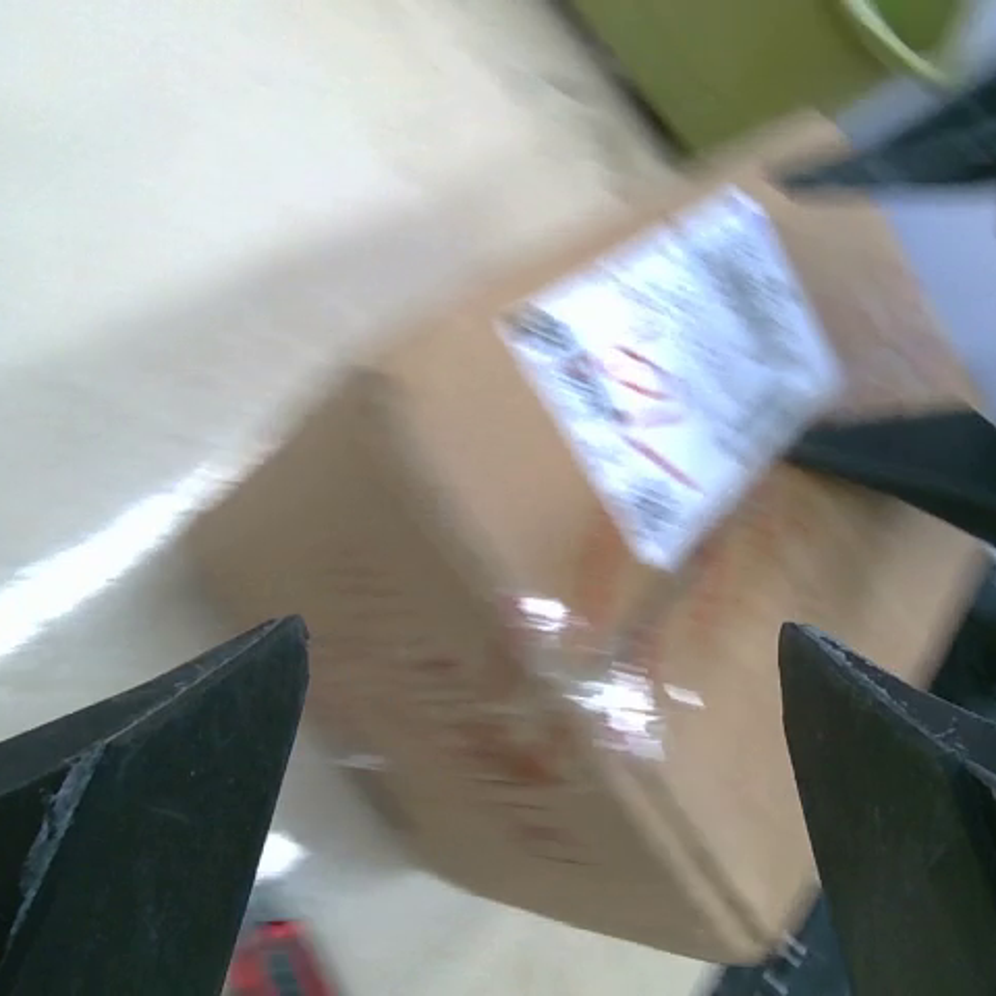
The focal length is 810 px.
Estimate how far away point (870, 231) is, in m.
0.323
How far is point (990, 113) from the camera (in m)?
0.215
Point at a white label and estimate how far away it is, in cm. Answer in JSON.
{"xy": [679, 362], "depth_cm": 23.7}
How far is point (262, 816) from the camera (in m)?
0.126
